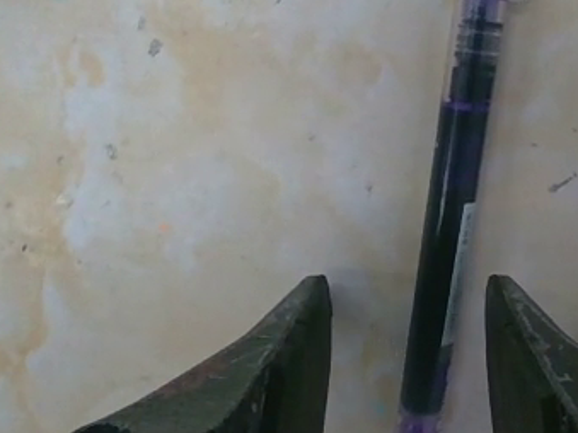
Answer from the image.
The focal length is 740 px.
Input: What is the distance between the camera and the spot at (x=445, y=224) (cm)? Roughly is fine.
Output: 14 cm
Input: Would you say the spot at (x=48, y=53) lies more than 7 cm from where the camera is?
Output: yep
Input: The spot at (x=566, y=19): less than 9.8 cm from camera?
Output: nope
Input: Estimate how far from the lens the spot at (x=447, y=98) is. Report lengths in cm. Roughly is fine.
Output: 14 cm
